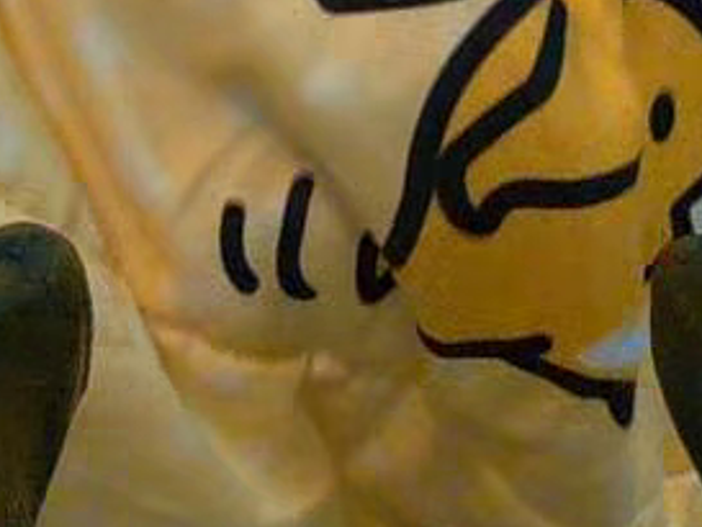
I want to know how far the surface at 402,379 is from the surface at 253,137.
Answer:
3.0 inches
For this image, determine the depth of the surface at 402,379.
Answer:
10.0 inches
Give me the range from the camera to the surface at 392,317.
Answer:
9.4 inches
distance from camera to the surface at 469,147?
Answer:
8.1 inches
